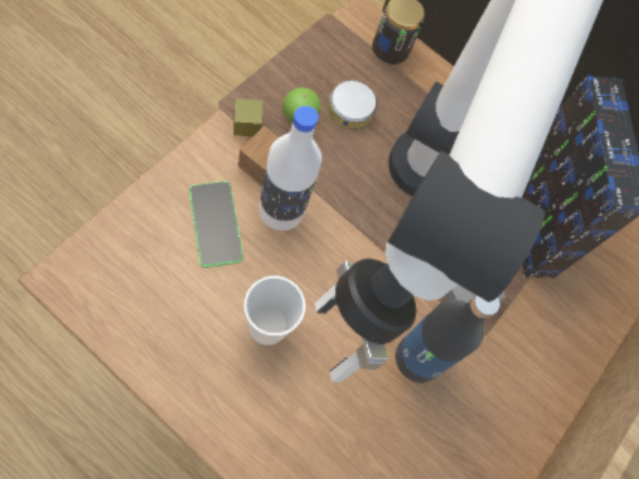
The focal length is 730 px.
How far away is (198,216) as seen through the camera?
117.3cm

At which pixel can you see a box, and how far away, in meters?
(585, 177), 1.027 meters

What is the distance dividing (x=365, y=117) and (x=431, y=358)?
1.479 feet

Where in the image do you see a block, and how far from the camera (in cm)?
[247,117], 120.7 cm

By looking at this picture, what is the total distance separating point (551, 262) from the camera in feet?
3.814

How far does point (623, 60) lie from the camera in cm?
129.9

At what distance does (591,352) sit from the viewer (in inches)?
47.21

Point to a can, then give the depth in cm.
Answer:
(352, 105), 125.9 cm

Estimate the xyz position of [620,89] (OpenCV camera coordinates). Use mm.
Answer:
(434, -216, 1028)

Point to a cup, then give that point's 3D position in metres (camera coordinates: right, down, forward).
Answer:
(273, 309), at (-0.071, 0.105, 1.141)

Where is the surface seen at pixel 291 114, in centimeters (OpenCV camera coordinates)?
(-4.8, -21.2, 122.7)

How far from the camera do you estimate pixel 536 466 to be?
1120 mm

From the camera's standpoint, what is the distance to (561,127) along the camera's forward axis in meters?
1.104

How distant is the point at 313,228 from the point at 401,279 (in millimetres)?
542

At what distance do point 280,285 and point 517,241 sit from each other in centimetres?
51.3

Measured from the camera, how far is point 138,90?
2.285 m

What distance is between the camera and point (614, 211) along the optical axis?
0.974m
